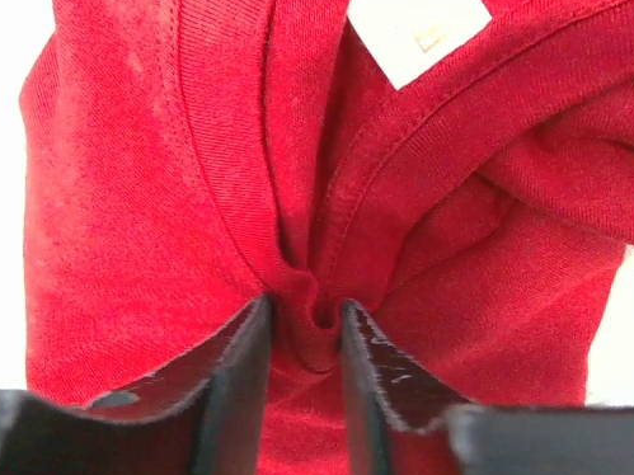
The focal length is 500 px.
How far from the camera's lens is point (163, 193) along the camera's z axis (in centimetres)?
12.7

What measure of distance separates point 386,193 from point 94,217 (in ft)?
0.251

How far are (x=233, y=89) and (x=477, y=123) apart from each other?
0.057 meters

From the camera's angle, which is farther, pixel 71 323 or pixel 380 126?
pixel 71 323

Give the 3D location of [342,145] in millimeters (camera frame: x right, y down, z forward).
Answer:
(7, -24, 128)

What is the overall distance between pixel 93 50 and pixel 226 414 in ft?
0.293

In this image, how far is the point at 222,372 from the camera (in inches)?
3.53

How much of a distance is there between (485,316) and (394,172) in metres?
0.051

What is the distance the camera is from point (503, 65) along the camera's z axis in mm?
110

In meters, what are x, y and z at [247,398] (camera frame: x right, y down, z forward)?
(-0.016, 0.037, 0.113)

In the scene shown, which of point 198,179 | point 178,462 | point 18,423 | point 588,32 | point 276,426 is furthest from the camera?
point 276,426

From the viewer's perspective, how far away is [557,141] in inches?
4.55

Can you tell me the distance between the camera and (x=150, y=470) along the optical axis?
5.4 centimetres

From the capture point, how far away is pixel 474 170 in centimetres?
12.0

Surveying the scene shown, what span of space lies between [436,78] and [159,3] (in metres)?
0.065

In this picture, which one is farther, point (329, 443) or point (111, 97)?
point (329, 443)

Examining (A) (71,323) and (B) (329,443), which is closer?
(A) (71,323)

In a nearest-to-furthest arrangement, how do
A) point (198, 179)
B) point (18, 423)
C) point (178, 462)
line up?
point (18, 423), point (178, 462), point (198, 179)

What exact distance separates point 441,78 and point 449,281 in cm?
5.6

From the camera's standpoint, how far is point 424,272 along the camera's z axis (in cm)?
14.3

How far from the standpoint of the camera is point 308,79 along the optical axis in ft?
0.382

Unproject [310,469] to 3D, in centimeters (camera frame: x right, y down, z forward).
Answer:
(-0.2, 7.8, 16.6)

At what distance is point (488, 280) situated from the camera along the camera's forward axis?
0.137m
